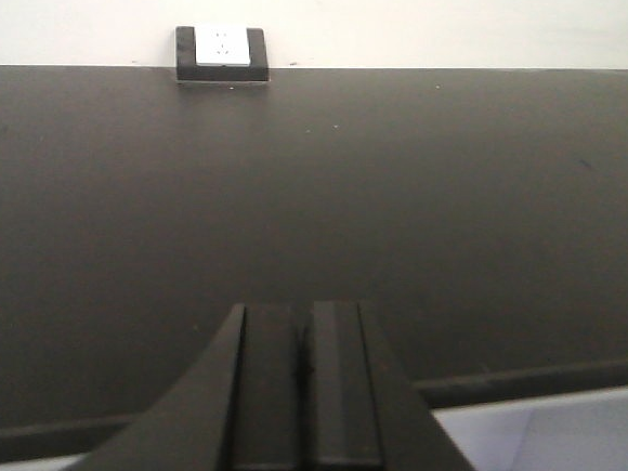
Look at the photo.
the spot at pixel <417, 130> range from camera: 70.4 centimeters
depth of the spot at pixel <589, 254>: 46.3 centimeters
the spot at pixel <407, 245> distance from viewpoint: 45.4 centimeters
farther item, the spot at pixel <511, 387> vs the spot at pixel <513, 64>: the spot at pixel <513, 64>
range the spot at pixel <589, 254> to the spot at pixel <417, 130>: 30.3 centimeters
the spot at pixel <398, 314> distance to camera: 37.6 centimeters
